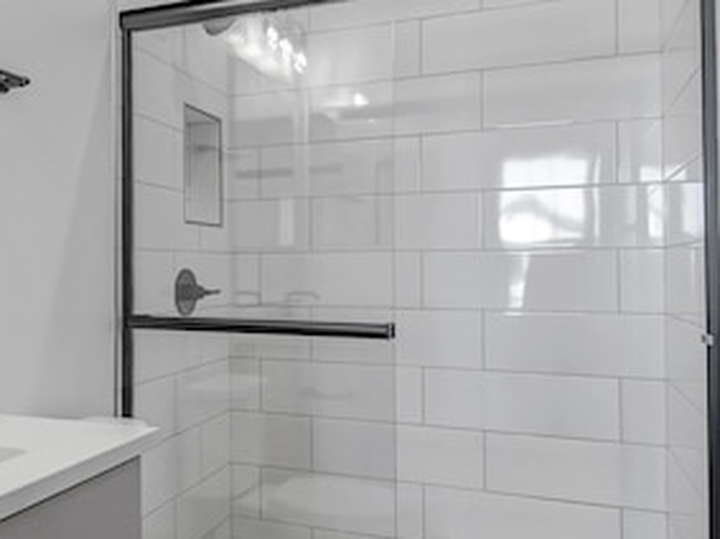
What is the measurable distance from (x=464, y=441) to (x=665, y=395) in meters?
0.57

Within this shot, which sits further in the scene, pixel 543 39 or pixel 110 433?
pixel 543 39

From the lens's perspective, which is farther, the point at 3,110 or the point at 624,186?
the point at 624,186

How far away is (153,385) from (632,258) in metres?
1.41

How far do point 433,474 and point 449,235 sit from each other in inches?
29.6

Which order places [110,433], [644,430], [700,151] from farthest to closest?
1. [644,430]
2. [700,151]
3. [110,433]

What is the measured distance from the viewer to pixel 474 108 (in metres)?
2.50

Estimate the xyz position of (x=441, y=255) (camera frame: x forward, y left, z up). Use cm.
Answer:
(250, -24, 4)

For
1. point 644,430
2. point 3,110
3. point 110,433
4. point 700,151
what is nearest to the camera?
point 110,433

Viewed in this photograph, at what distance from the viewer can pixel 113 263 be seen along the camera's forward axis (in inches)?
76.2

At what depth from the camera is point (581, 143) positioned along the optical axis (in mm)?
2426

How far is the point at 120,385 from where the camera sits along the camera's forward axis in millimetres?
1926

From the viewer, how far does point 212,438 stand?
1.92 m

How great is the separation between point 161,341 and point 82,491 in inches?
38.5

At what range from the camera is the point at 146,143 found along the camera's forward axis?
195cm

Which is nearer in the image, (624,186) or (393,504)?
(393,504)

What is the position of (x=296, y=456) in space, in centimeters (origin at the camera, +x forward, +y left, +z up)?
(184, 16, -45)

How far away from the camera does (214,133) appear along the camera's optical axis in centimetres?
186

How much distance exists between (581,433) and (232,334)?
3.77 ft

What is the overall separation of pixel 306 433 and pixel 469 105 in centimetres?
120

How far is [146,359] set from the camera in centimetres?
194

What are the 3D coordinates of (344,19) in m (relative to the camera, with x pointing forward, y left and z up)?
(1.79, 0.04, 0.57)

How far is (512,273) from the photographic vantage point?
8.08 feet
